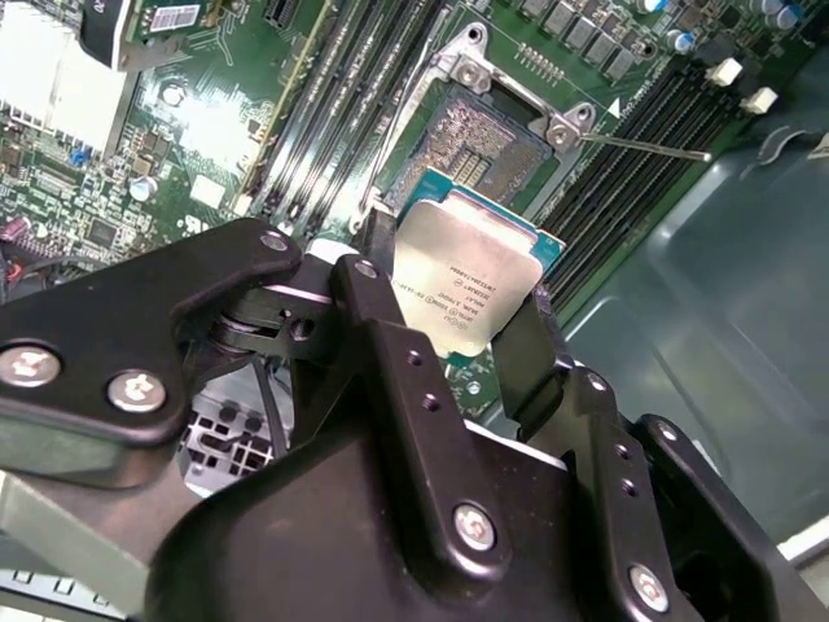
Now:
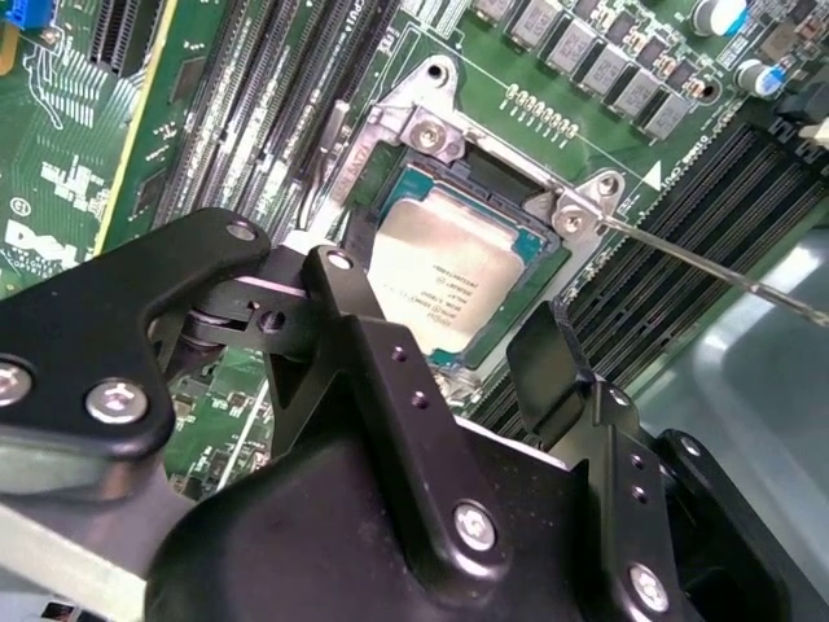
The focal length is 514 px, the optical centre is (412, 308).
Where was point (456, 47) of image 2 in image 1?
[487, 17]
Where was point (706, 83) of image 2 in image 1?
[646, 45]
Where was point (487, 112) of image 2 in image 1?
[506, 60]
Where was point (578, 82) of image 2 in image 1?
[564, 41]
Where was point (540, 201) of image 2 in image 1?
[539, 123]
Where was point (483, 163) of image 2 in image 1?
[502, 95]
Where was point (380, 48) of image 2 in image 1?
[440, 16]
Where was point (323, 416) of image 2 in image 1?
on the gripper
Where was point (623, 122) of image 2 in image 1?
[593, 70]
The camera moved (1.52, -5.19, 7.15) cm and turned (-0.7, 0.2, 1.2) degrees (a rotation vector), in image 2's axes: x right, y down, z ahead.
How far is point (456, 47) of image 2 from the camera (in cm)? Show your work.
In image 1: (487, 17)
Lens distortion: small
With the camera's turn undone = (487, 17) rotated by (0.7, -0.2, -1.2) degrees = (479, 7)
Parallax in y = 7 − 47 = -40 px
Pixels from centre = 7 − 308 = -301 px
Depth = (focal length × move down − pixels from centre × move ahead) / parallax = (514 × (-5.19) − (-301) × 7.15) / (-40) = (-2667.66 − (-2152.15)) / (-40) = -515.51 / (-40) = 12.9 cm
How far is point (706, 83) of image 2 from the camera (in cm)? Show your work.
In image 1: (646, 45)
Lens distortion: small
With the camera's turn undone = (646, 45) rotated by (0.7, -0.2, -1.2) degrees = (640, 33)
Parallax in x = 640 − 706 = -66 px
Pixels from centre = 640 − 412 = 228 px
Depth = (focal length × move right − pixels from centre × move ahead) / parallax = (514 × 1.52 − 228 × 7.15) / (-66) = (781.28 − 1630.2) / (-66) = -848.92 / (-66) = 12.9 cm
